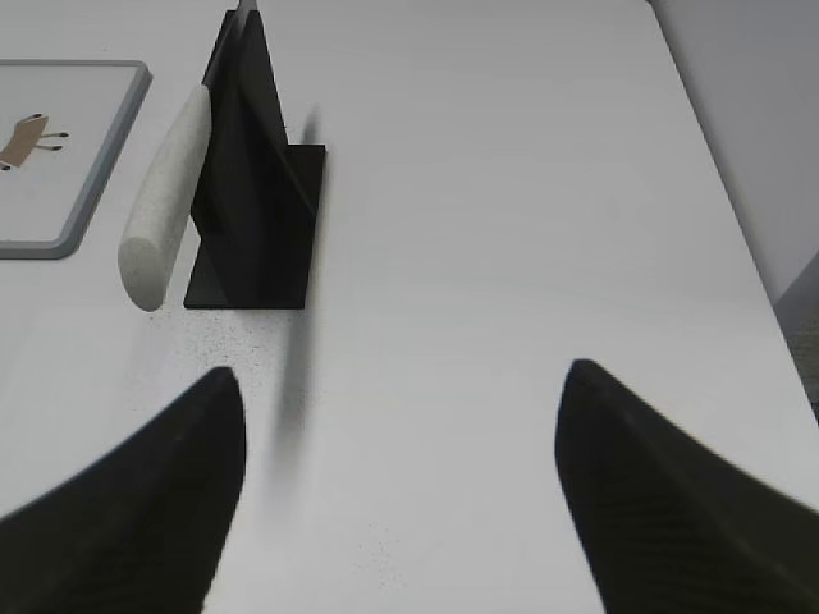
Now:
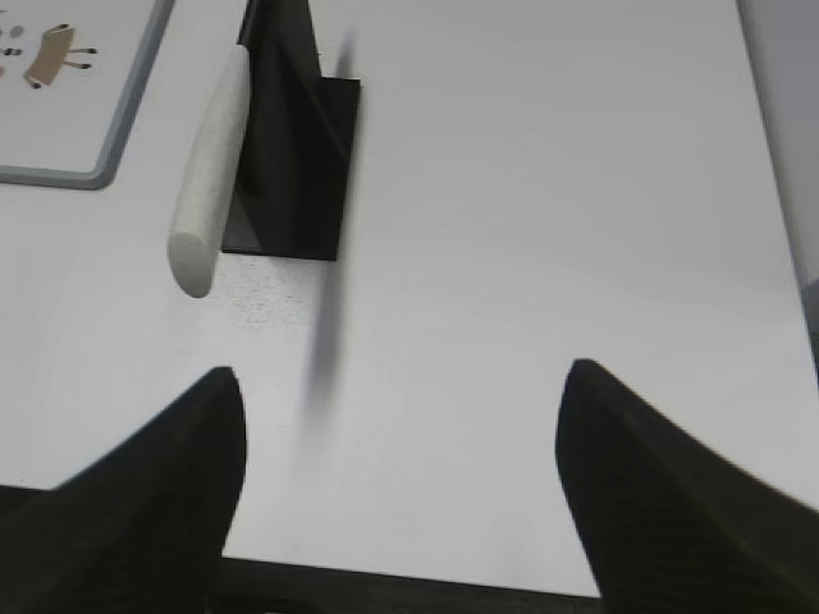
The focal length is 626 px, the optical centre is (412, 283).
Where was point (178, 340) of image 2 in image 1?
[137, 397]
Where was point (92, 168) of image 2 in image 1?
[57, 236]
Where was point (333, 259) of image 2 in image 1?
[301, 307]
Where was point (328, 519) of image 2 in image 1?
[300, 579]
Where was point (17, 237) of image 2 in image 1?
out of view
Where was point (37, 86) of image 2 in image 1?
[7, 168]
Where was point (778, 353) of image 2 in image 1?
[764, 371]
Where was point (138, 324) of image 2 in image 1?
[96, 383]
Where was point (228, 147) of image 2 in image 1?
[185, 166]
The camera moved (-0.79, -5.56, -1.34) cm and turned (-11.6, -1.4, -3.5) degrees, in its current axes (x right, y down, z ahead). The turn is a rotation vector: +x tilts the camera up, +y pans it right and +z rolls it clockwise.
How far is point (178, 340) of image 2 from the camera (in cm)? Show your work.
Match in image 1: (137, 397)
Lens distortion: small
Without the rotation = (137, 397) rotated by (11.6, 1.4, 3.5) degrees = (156, 253)
Shift in y = 253 − 340 = -87 px
Pixels from centre = 253 − 283 = -30 px
Depth = (focal length × move down − pixels from centre × move ahead) ÷ shift = (626 × (-5.56) − (-30) × (-1.34)) ÷ (-87) = (-3480.56 − 40.2) ÷ (-87) = -3520.76 ÷ (-87) = 40.5 cm
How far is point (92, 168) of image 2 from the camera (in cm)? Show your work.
Match in image 1: (57, 236)
Lens distortion: small
Without the rotation = (57, 236) rotated by (11.6, 1.4, 3.5) degrees = (71, 84)
Shift in y = 84 − 168 = -84 px
Pixels from centre = 84 − 283 = -199 px
Depth = (focal length × move down − pixels from centre × move ahead) ÷ shift = (626 × (-5.56) − (-199) × (-1.34)) ÷ (-84) = (-3480.56 − 266.66) ÷ (-84) = -3747.22 ÷ (-84) = 44.6 cm
